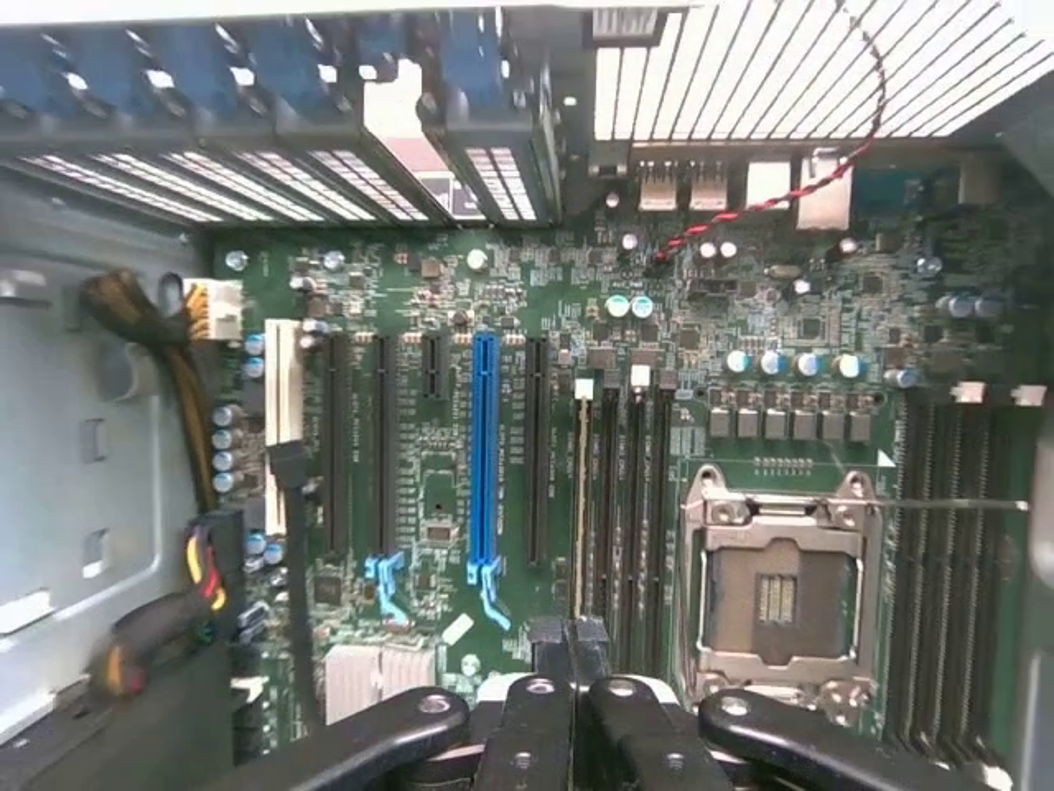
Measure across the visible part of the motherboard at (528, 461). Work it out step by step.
Real size ~ 31.8 cm
Edge pixels: (217, 457), (1029, 468)
Size in the image = sqrt((1029 - 217)**2 + (468 - 457)**2) = 812 px
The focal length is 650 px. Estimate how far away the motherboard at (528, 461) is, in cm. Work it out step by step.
Distance from the camera = focal length * real size / size in the image = 650 * 31.8 / 812 = 25.5 cm
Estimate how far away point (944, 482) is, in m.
0.244
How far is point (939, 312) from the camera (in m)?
0.242
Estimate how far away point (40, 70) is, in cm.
14.4
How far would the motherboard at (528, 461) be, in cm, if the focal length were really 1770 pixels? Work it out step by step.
Distance from the camera = focal length * real size / size in the image = 1770 * 31.8 / 812 = 69.3 cm
